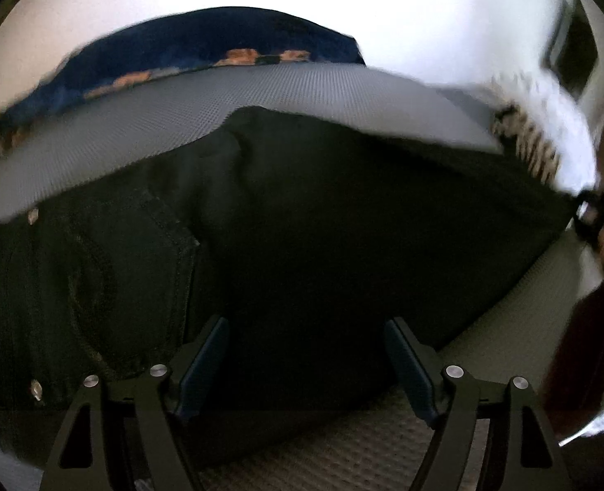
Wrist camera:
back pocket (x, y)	(x=111, y=277)
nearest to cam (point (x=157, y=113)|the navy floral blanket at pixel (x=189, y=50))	point (x=157, y=113)
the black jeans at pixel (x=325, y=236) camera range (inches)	6.2
